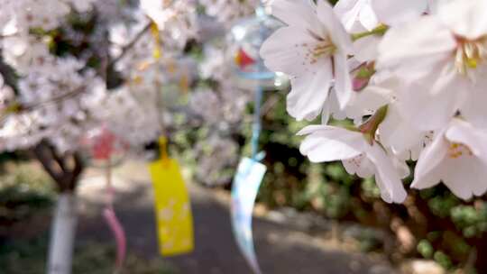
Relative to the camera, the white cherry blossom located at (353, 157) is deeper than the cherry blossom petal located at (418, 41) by 3.0 centimeters.
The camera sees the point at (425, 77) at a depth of 18.8 centimeters.
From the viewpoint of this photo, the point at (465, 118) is 19.1 centimeters away.
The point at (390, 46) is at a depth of 18.6 centimeters.
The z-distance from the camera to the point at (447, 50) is 18.7 centimeters.
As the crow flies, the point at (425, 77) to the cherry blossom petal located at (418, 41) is 0.9 centimeters.
